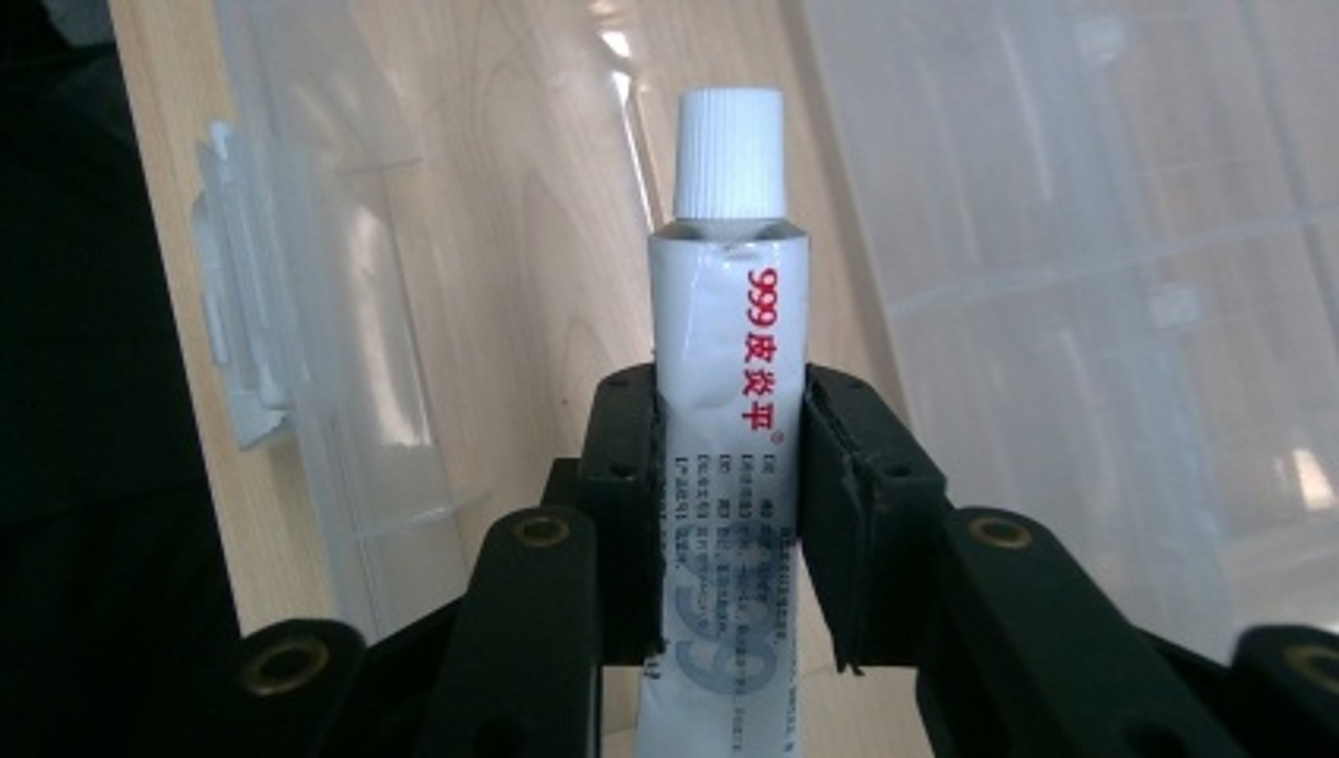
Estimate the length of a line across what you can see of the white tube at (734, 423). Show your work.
Actual size: about 1.8 cm
Edge pixels: (667, 422), (797, 425)
Size in the image = sqrt((797 - 667)^2 + (425 - 422)^2) = 130 px
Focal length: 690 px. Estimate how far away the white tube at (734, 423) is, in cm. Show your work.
Distance = focal length * actual size / size in the image = 690 * 1.8 / 130 = 9.6 cm
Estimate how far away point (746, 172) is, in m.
0.09
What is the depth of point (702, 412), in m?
0.09
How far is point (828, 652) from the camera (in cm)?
24.7
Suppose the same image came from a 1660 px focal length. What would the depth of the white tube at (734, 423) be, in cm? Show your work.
Distance = focal length * actual size / size in the image = 1660 * 1.8 / 130 = 23.0 cm
